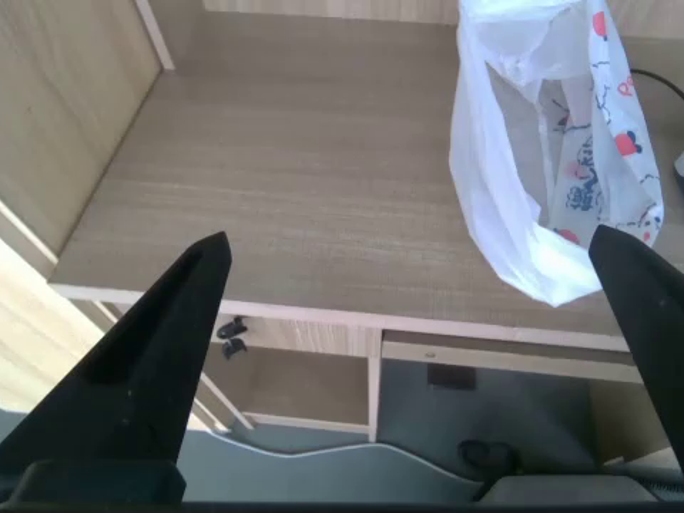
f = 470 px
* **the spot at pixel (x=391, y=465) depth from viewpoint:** 1.019 metres
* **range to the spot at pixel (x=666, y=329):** 0.094 metres
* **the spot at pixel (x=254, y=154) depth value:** 0.544 metres
